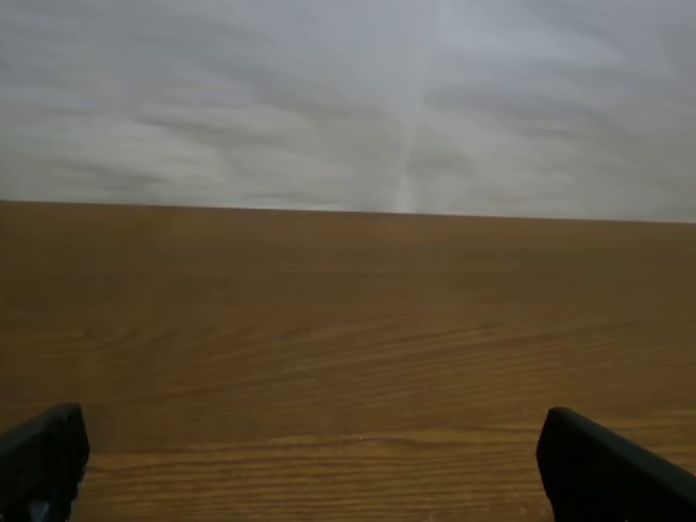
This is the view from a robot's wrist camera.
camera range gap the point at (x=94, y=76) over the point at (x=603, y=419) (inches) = 5.4
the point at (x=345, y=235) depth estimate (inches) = 23.9
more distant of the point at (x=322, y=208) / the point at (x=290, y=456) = point at (x=322, y=208)
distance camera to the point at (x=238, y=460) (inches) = 11.5
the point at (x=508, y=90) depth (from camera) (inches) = 25.3
